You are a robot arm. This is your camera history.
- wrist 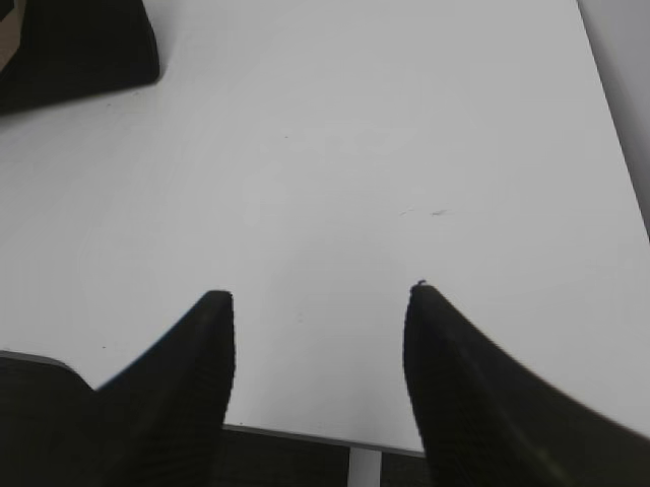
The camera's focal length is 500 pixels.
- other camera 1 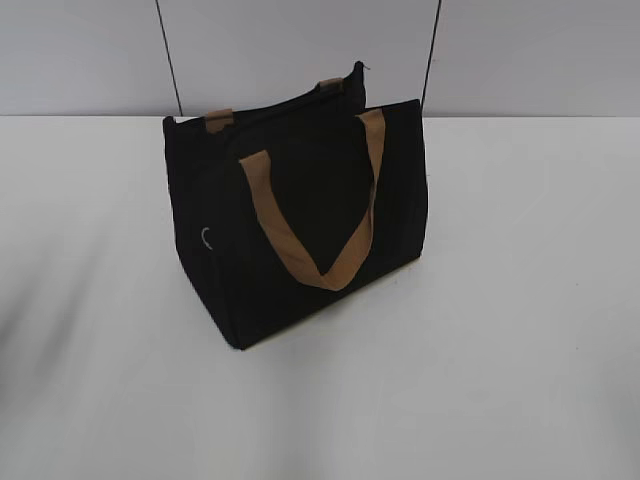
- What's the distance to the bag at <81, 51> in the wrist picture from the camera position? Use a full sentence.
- The bag at <81, 51> in the wrist picture sits 38.5cm from the camera.
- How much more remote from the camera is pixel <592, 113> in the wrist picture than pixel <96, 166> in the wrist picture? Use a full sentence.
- The range offset of pixel <592, 113> in the wrist picture beyond pixel <96, 166> in the wrist picture is 9.9cm.
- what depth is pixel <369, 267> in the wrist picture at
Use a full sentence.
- From the lens, pixel <369, 267> in the wrist picture is about 36.3cm away.
